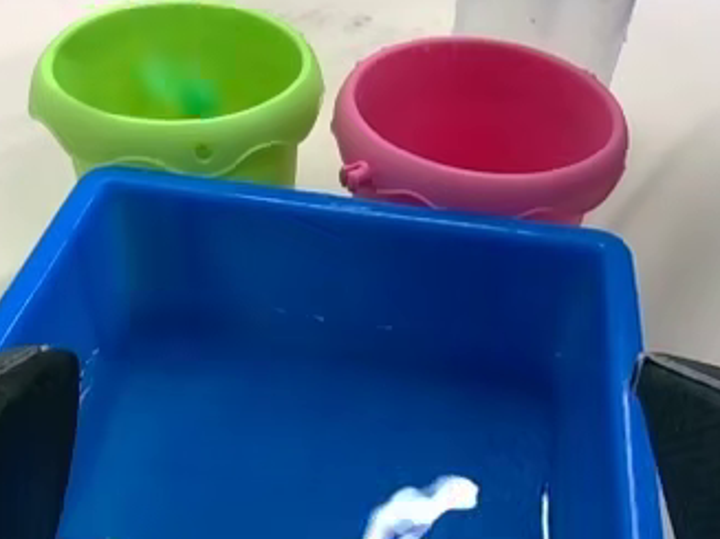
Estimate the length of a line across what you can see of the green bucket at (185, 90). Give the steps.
Real span ≈ 10.3 cm
Edge pixels: (32, 82), (320, 97)
Span in pixels = √((320 - 32)² + (97 - 82)²) = 288 px
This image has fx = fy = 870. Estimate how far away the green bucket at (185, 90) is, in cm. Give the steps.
Depth = focal length × real span / span in pixels = 870 × 10.3 / 288 = 31.1 cm
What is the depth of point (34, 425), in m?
0.08
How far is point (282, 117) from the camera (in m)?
0.31
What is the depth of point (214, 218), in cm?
28.9
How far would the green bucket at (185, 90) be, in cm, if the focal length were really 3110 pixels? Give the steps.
Depth = focal length × real span / span in pixels = 3110 × 10.3 / 288 = 111.2 cm
